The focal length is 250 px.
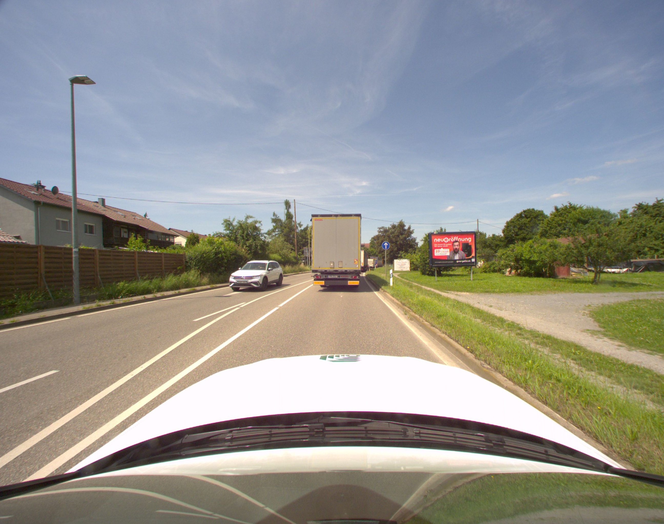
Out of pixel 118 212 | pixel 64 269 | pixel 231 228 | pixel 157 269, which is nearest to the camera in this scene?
pixel 64 269

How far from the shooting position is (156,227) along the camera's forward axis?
38226 millimetres

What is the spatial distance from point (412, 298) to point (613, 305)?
7.70 m

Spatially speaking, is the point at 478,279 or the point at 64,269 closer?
the point at 64,269

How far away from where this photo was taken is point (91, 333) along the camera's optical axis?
18.0 ft

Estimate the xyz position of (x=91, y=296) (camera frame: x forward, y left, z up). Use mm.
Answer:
(9531, 9418, -1378)

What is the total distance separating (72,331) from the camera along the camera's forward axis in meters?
5.75

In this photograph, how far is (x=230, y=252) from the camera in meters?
19.5

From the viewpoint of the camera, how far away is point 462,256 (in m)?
20.5

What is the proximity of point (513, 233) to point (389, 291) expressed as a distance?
5769cm

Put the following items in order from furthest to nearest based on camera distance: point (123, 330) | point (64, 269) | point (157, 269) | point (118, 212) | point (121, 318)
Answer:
point (118, 212) → point (157, 269) → point (64, 269) → point (121, 318) → point (123, 330)

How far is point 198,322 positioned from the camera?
21.2ft

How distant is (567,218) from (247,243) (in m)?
54.5

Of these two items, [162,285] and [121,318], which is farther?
[162,285]

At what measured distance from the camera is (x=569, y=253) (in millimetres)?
16660

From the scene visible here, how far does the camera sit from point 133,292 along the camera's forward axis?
1092cm

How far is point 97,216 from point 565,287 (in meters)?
44.9

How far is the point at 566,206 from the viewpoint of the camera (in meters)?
45.8

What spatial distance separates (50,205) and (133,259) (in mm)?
22534

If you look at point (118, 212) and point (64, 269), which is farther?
point (118, 212)

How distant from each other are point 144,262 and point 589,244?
26.9 metres

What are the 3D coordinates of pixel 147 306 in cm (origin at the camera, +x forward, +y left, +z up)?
(886, 676, -161)

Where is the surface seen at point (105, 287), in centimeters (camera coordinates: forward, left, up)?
(1031, 961, -110)
